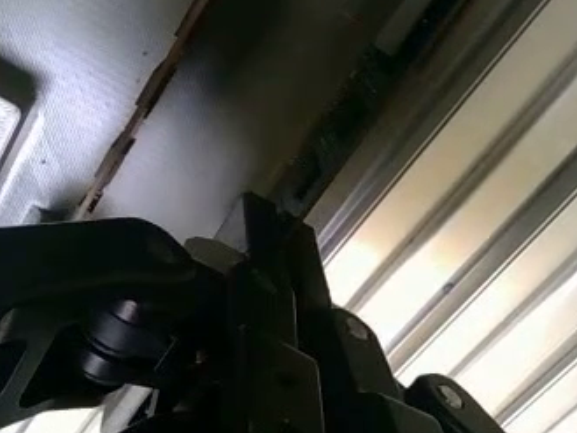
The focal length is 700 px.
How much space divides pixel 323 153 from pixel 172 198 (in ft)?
0.120

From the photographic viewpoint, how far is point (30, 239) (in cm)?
9.6

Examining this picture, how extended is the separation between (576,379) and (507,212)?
61 mm

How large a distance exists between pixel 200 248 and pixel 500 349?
0.356 feet

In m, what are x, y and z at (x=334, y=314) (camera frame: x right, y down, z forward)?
(0.008, 0.017, 0.121)

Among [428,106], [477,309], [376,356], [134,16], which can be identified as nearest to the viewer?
[376,356]

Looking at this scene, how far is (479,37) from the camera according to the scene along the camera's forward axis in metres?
0.159

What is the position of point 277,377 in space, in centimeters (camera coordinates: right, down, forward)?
(-0.1, 2.1, 8.9)

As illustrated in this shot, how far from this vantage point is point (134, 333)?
0.104 metres

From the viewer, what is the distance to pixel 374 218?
176 millimetres

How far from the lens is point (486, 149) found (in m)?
0.171

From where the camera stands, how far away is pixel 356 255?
0.592 ft

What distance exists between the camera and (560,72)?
0.539 feet

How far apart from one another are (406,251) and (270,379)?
100mm

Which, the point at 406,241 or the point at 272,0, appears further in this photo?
the point at 406,241

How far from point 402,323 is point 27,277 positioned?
123 millimetres

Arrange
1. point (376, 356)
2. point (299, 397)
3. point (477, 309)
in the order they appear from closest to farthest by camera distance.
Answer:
point (299, 397)
point (376, 356)
point (477, 309)

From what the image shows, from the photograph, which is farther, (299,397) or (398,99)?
(398,99)

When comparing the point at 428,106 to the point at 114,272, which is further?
the point at 428,106

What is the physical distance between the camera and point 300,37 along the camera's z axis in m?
0.151

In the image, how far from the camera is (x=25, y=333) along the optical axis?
0.088 m

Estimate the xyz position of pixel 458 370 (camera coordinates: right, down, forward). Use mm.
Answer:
(48, 44, 200)
